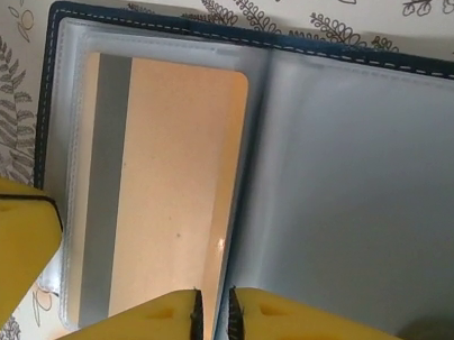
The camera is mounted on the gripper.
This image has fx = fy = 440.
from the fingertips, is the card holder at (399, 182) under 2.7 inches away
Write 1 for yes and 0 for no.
1
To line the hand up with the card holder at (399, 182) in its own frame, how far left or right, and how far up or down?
right 1.5 inches, up 1.0 inches
